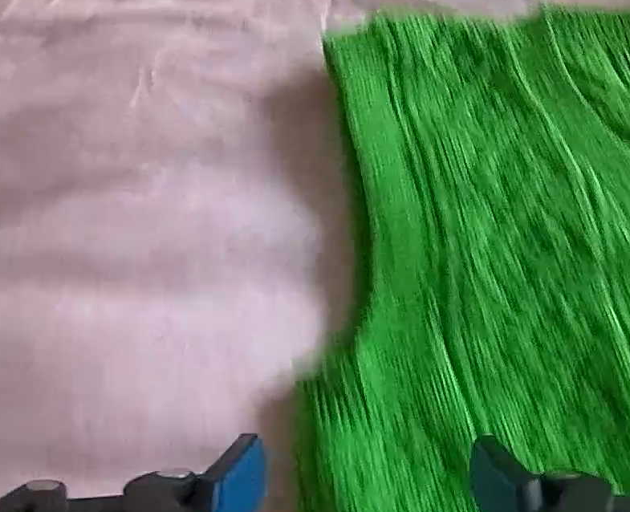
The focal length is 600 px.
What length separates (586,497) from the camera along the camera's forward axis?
83 millimetres

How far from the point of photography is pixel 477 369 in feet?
0.680

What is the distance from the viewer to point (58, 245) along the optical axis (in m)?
0.234

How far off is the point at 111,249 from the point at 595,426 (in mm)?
199

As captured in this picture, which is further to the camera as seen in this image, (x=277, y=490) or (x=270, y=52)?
(x=270, y=52)

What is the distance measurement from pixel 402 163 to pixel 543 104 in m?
0.080

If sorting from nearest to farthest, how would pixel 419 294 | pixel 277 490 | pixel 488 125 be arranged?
1. pixel 277 490
2. pixel 419 294
3. pixel 488 125

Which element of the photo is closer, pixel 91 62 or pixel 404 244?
pixel 404 244

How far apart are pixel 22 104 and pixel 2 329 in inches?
4.68

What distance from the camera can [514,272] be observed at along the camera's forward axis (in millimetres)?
224

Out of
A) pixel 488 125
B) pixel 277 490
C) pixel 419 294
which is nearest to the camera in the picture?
pixel 277 490

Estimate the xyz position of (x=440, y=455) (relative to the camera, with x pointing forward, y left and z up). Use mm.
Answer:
(192, -42, -67)

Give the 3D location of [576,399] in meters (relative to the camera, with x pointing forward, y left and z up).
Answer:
(0.201, -0.096, -0.052)

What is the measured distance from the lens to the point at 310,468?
0.631 feet

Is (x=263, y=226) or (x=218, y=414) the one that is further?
(x=263, y=226)

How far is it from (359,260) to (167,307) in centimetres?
7.6

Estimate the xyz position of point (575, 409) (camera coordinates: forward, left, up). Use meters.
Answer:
(0.199, -0.094, -0.055)

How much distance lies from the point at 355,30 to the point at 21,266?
7.32 inches

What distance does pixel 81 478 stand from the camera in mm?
187

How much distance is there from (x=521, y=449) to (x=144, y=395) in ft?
0.441

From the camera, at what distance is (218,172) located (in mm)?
252

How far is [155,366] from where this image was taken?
20.9cm

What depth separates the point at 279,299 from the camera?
0.226 metres
